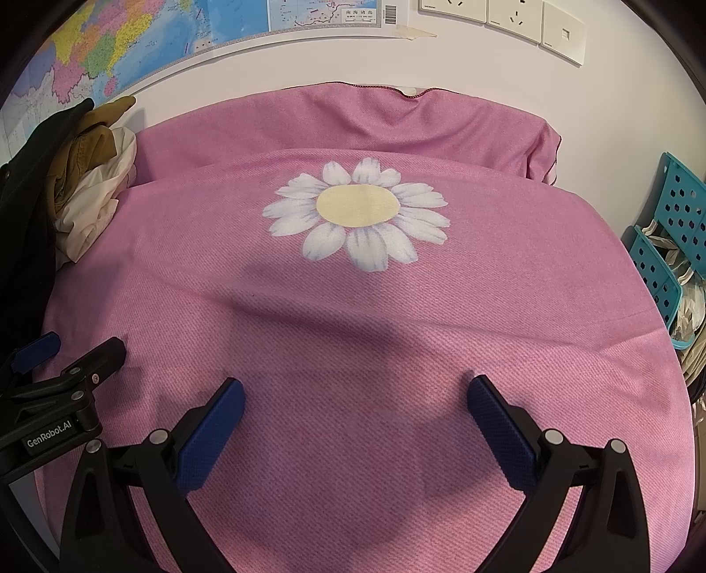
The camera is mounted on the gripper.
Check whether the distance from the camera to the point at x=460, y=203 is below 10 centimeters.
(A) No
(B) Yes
A
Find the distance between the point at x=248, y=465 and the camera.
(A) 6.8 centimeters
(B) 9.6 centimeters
B
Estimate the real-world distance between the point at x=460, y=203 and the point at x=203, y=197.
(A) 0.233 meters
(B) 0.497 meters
A
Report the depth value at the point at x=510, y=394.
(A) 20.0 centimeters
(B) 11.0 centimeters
B
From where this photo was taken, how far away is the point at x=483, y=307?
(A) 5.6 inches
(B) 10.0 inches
A
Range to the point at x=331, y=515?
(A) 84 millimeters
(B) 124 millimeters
A
